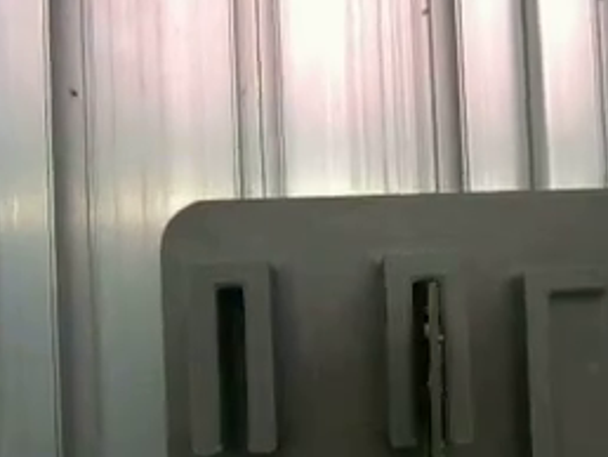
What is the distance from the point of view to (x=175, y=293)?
0.193 meters

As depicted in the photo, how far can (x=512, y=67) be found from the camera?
20.6 centimetres

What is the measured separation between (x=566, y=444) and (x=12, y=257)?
122mm

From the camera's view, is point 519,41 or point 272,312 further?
point 519,41

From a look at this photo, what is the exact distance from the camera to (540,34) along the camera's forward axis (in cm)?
20.7

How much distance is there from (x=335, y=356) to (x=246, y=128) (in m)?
0.055

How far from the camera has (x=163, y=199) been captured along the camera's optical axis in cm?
20.5

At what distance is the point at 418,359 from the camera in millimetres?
182

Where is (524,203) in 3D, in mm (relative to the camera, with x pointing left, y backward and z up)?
(-46, -193, 5)

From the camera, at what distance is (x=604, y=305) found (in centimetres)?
18.3

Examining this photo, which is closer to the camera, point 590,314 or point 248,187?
point 590,314

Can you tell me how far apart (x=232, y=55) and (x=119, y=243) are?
4.8cm

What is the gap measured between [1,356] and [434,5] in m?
0.121

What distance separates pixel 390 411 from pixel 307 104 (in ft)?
0.229

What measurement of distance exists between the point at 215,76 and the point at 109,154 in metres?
0.028

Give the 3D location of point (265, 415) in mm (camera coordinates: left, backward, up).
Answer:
(7, -172, -35)

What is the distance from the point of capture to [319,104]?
207mm

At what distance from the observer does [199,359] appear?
0.569ft

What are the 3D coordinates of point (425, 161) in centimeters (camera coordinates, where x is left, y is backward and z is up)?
(-2.7, -20.4, 1.4)

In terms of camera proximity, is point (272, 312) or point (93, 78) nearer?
point (272, 312)

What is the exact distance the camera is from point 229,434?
0.176 metres
